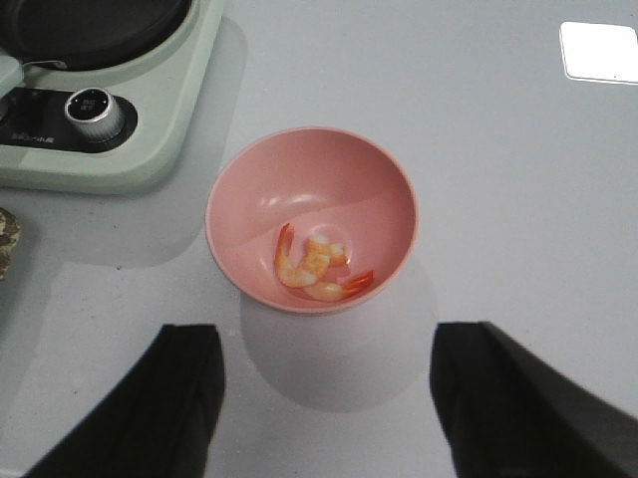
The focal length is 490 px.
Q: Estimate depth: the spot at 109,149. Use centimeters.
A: The spot at 109,149 sits about 33.2 centimeters away.
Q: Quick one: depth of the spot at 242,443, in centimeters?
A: I'd estimate 30.1 centimeters.
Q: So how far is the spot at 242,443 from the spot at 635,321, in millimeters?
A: The distance is about 269 millimeters.
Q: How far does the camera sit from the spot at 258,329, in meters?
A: Somewhere near 0.335 meters.
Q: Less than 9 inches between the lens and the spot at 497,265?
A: no
